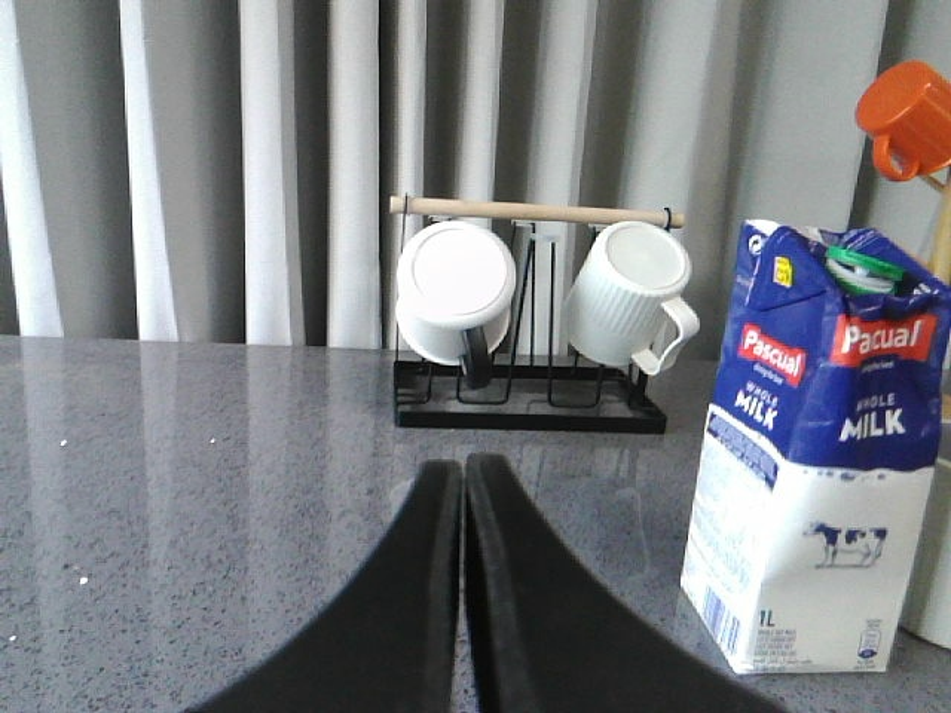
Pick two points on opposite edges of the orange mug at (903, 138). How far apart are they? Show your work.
Actual size: about 9.4 cm
Endpoints: (903, 63), (903, 180)
Apparent size = 180 - 63 = 117 px
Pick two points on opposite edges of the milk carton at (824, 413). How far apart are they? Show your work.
Actual size: about 20.0 cm
Endpoints: (784, 670), (854, 230)
Apparent size = sqrt((854 - 784)^2 + (670 - 230)^2) = 446 px
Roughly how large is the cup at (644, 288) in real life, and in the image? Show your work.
Actual size: about 11.4 cm
Endpoints: (607, 364), (671, 235)
Apparent size = sqrt((671 - 607)^2 + (364 - 235)^2) = 144 px
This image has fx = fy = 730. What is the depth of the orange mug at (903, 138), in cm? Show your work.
Depth = focal length * actual size / apparent size = 730 * 9.4 / 117 = 58.6 cm
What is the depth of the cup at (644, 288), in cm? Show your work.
Depth = focal length * actual size / apparent size = 730 * 11.4 / 144 = 57.8 cm
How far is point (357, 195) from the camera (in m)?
0.711
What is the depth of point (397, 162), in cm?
71.0
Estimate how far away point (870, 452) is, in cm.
29.3
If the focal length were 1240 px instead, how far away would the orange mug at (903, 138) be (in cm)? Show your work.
Depth = focal length * actual size / apparent size = 1240 * 9.4 / 117 = 99.6 cm
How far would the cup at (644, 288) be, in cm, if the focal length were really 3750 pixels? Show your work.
Depth = focal length * actual size / apparent size = 3750 * 11.4 / 144 = 296.9 cm
